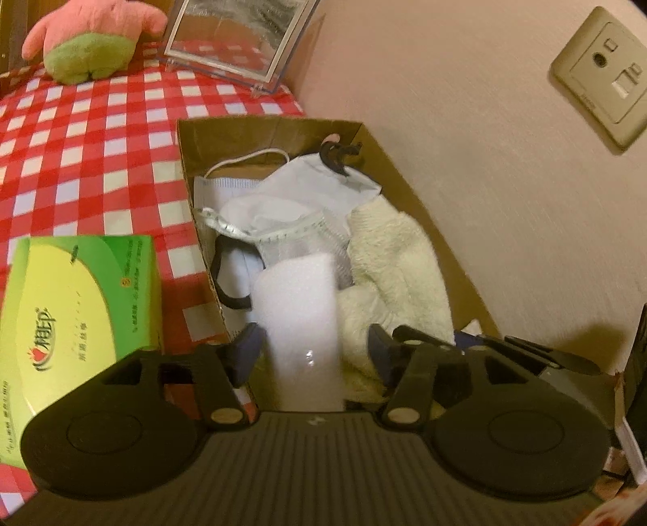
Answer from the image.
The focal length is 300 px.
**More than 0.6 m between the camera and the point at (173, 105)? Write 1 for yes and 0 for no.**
0

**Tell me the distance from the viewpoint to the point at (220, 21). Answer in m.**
Around 0.334 m.

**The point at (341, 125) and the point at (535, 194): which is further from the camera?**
Probably the point at (341, 125).

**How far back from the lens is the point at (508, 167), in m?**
The depth is 0.205 m.

